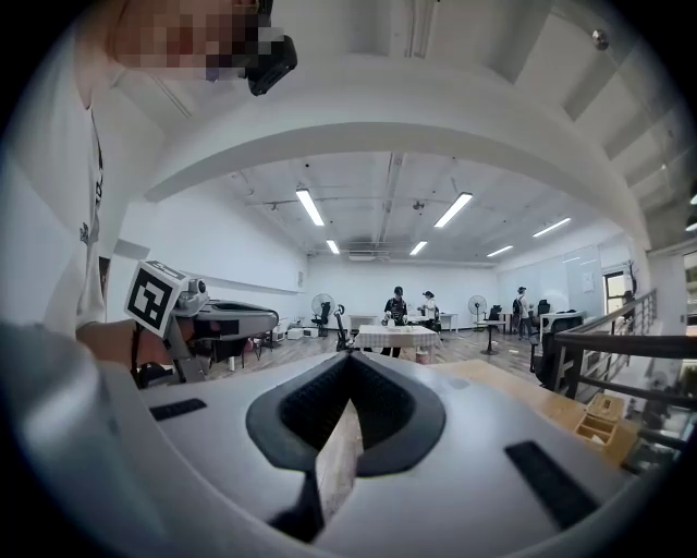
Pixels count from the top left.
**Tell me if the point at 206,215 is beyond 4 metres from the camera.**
No

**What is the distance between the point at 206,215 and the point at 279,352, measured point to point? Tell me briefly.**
3.31 metres

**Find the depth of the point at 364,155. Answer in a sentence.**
I'd estimate 2.47 metres.

